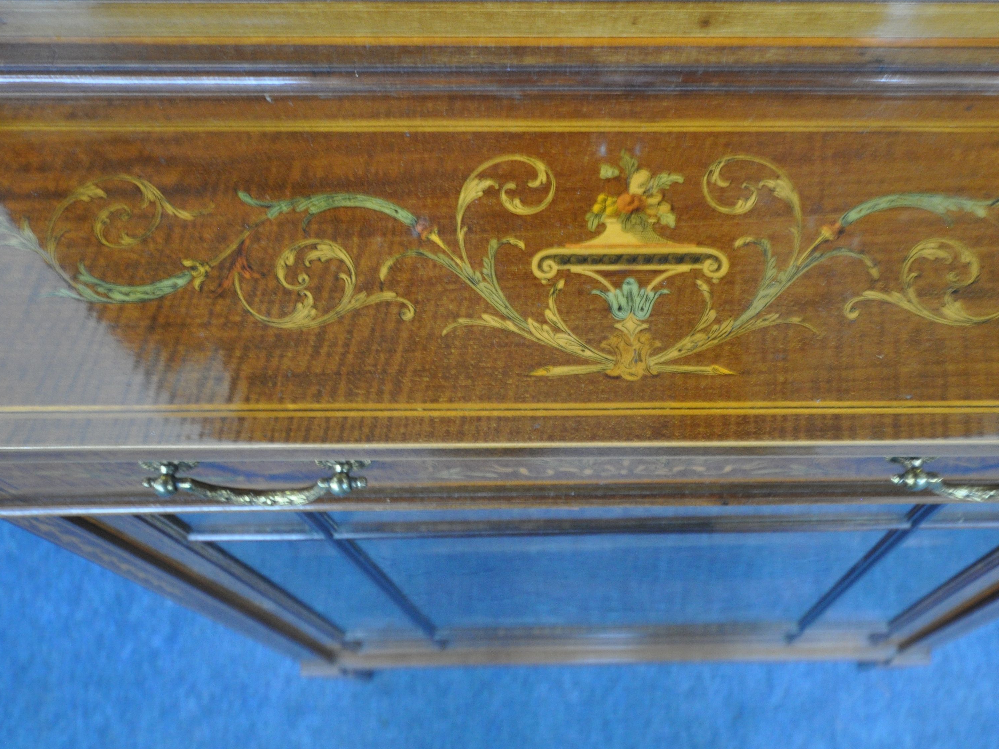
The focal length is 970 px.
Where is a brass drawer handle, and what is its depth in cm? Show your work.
Position in the image: (249, 496)
Edges: (143, 482), (366, 485)
Span in pixels = √((366 − 143)² + (485 − 482)²) = 223 px
Real span ≈ 11.5 cm
Depth = focal length × real span ÷ span in pixels = 970 × 11.5 ÷ 223 = 50.0 cm
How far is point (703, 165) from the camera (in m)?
0.520
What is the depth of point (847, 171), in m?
0.520
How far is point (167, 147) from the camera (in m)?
0.521
